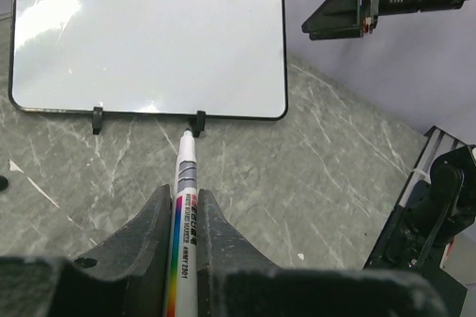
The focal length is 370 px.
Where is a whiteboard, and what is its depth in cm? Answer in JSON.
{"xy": [138, 20], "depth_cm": 55.2}
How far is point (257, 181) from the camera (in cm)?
54.1
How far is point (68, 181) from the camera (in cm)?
46.9
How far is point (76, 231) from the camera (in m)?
0.428
